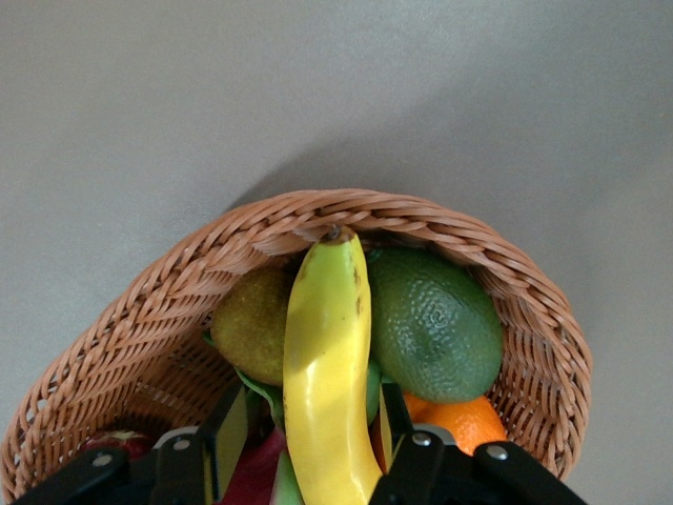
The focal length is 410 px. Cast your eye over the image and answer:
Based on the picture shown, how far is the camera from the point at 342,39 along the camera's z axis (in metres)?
0.209

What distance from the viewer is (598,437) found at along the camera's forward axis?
28.5 cm

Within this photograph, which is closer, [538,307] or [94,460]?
[94,460]

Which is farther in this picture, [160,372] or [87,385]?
[160,372]

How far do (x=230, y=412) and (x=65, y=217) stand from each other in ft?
0.594

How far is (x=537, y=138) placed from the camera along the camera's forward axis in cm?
22.2

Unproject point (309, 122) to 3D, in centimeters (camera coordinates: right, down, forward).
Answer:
(-1.6, -7.2, 22.2)

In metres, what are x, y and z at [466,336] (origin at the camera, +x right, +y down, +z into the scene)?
(0.056, 0.036, 0.178)

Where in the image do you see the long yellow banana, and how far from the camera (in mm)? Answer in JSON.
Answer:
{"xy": [324, 368], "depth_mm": 155}

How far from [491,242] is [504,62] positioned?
10.6cm

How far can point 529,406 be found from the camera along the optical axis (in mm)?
215

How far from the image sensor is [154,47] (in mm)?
212

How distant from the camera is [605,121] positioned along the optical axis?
21.8 cm

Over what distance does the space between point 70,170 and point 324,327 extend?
184mm

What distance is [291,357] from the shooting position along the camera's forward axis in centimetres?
15.9

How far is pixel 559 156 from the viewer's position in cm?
22.4

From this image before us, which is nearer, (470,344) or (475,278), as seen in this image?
(470,344)

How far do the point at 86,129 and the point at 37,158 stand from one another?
0.035 meters
